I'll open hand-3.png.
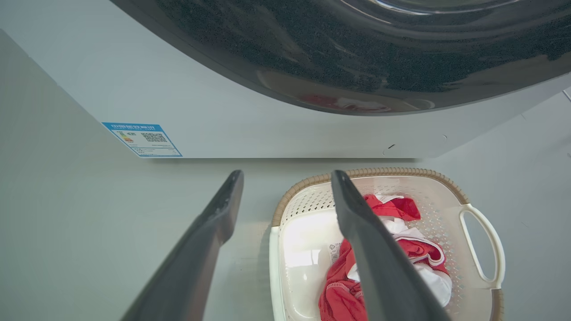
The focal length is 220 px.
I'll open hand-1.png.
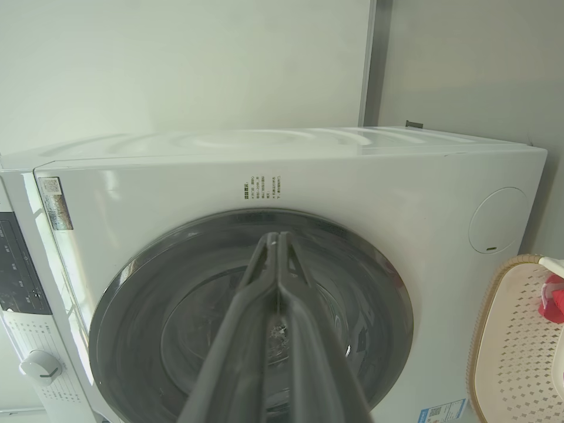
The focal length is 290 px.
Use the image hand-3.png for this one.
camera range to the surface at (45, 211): 29.9 cm
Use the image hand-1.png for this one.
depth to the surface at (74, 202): 37.1 cm
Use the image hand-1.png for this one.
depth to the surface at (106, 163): 37.3 cm
